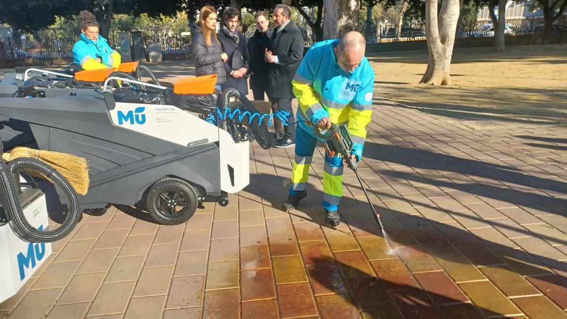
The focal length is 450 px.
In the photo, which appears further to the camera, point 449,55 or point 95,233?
point 449,55

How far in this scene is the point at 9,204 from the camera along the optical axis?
2.51 meters

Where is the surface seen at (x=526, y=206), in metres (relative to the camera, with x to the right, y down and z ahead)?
(2.23, 0.43, 4.11)

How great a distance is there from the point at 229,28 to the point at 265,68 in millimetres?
754

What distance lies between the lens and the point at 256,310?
8.89 feet

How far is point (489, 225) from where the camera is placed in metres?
3.74

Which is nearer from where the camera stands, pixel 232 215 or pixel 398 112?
pixel 232 215

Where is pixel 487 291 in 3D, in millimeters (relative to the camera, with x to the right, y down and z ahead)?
(1296, 836, 2840)

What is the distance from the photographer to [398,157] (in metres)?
5.70

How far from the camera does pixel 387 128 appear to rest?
7312mm

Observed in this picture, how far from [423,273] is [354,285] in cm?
50

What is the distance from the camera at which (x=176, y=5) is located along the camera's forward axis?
30.3 meters

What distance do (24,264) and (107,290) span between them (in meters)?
0.53

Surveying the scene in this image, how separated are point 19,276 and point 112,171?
1.21 meters

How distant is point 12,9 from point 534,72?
2779cm

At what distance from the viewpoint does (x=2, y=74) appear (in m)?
18.3

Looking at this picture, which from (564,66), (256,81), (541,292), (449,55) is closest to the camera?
(541,292)

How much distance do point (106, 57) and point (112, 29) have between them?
4265 cm

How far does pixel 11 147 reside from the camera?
443 centimetres

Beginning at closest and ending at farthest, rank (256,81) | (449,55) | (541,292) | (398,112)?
1. (541,292)
2. (256,81)
3. (398,112)
4. (449,55)

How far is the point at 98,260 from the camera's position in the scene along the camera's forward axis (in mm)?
3324

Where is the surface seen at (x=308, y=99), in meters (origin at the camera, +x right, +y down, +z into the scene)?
(0.20, -0.48, 3.62)

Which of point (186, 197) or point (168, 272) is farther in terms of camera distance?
point (186, 197)
